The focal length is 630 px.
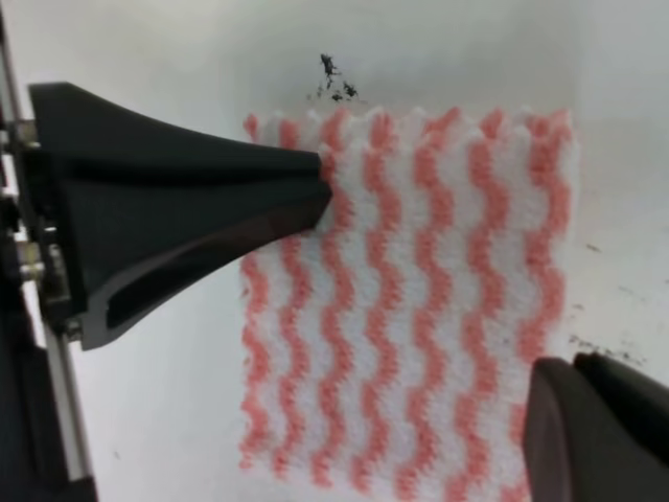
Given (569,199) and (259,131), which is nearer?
(569,199)

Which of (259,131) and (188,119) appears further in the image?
(188,119)

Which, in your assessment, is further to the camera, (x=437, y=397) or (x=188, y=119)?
(x=188, y=119)

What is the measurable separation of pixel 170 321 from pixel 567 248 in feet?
0.431

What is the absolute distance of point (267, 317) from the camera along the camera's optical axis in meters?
0.177

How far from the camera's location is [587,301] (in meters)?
0.167

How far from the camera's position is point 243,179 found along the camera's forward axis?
0.486 ft

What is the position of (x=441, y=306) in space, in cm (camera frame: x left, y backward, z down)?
(-2.9, -15.7, 0.9)

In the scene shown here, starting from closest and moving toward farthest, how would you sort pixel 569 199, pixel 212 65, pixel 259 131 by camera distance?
pixel 569 199 → pixel 259 131 → pixel 212 65

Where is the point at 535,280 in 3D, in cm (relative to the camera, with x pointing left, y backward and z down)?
(-4.9, -14.9, 0.3)

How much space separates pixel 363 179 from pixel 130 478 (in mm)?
145

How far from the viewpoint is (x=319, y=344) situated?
0.171 metres

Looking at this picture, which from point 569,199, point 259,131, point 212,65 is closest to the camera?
point 569,199

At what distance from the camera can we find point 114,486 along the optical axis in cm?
23.4

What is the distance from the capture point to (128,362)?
0.227m

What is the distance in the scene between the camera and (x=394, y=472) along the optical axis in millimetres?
166

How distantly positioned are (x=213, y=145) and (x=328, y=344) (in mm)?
60

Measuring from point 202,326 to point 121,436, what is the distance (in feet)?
0.180

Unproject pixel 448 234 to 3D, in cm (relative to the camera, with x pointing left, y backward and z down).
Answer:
(-3.0, -15.4, -0.8)

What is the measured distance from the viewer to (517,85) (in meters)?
0.170

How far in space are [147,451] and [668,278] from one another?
174 millimetres

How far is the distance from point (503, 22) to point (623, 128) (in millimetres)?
42

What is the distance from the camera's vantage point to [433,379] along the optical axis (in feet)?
0.525
